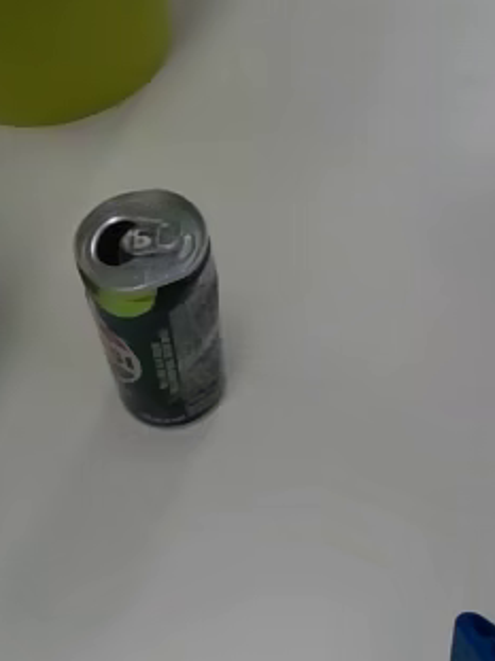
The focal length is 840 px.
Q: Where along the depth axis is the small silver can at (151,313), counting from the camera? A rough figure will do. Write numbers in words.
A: thirty-two centimetres
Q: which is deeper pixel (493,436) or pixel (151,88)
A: pixel (151,88)
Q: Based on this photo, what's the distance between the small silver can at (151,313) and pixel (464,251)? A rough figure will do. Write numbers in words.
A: twenty centimetres
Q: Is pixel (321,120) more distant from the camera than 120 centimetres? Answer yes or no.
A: no
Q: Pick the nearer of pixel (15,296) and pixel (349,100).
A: pixel (15,296)
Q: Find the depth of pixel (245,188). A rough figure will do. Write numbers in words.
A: forty-eight centimetres
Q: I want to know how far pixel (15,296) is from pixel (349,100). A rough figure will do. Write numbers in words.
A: twenty-three centimetres
